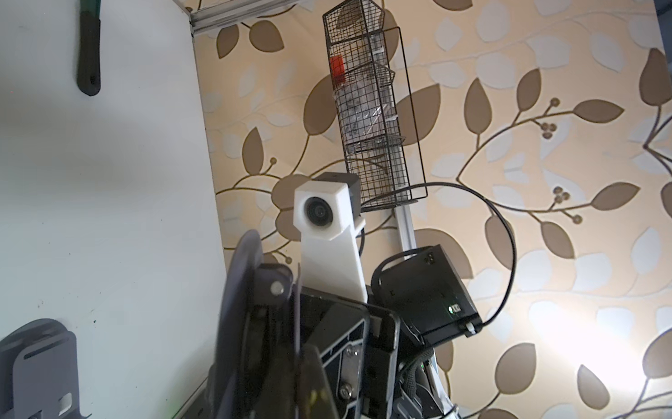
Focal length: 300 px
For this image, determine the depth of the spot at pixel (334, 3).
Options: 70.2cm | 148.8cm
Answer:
70.2cm
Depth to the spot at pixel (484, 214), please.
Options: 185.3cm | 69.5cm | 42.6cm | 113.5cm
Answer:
69.5cm
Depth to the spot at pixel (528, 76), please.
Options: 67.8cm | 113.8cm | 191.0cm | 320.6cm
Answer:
67.8cm
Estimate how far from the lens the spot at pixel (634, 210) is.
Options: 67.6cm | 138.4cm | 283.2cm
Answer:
67.6cm
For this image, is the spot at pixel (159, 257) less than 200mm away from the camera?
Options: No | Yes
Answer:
No
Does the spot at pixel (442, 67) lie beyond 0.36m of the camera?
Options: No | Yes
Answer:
Yes
